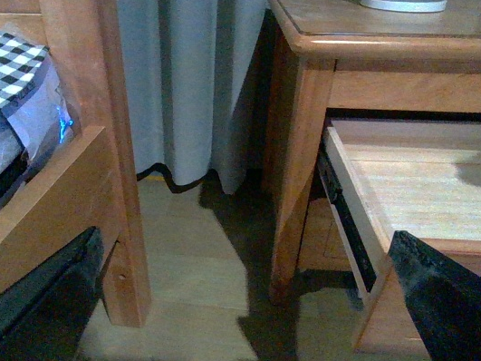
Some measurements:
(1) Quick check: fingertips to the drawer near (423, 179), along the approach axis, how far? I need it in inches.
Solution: Something like 9.7 inches.
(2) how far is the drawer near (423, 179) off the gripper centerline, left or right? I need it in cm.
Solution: For the drawer near (423, 179): 21.6 centimetres to the right.
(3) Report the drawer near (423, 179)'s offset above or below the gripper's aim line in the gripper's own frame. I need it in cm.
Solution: The up/down offset of the drawer near (423, 179) from the tool axis, in the gripper frame, is 13.3 centimetres down.
